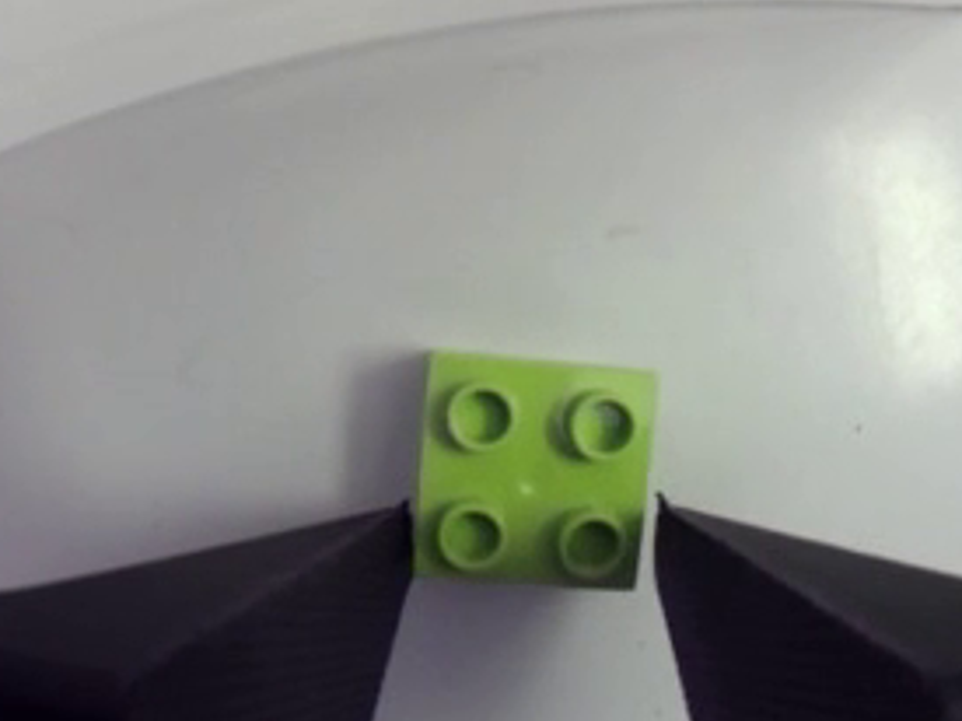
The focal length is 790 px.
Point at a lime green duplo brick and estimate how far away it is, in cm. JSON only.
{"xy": [536, 425], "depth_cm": 10.5}
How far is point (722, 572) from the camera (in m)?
0.08
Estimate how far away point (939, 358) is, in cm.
13.1
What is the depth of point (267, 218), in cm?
12.2
